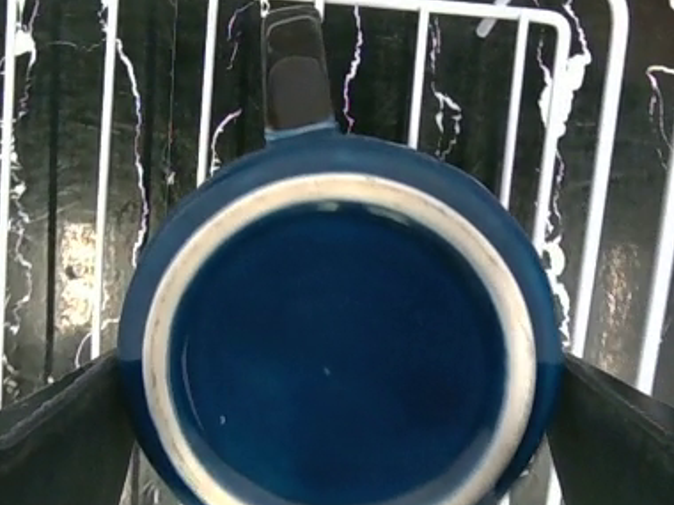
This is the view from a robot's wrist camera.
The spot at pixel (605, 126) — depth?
Close to 23.0 centimetres.

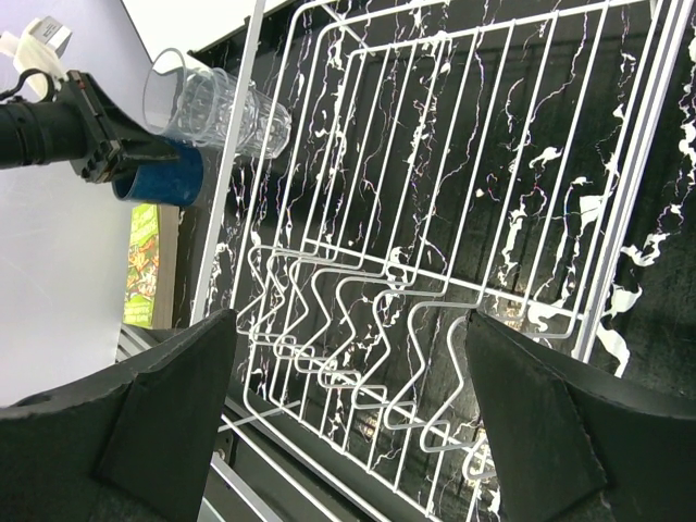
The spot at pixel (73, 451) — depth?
Close to 6.4 centimetres.

